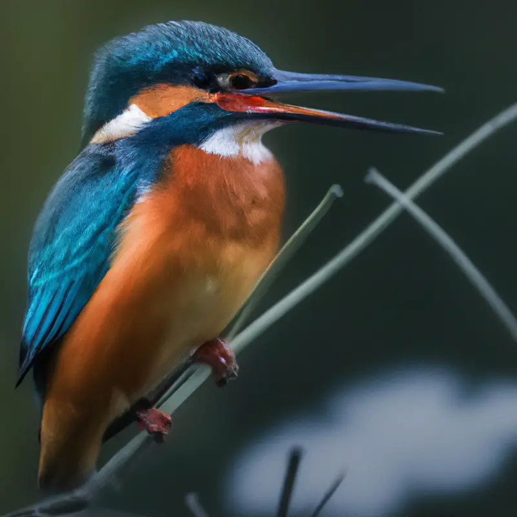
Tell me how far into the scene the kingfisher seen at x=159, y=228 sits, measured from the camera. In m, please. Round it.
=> Looks like 0.23 meters.
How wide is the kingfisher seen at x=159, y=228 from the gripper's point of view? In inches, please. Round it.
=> Probably around 2 inches.
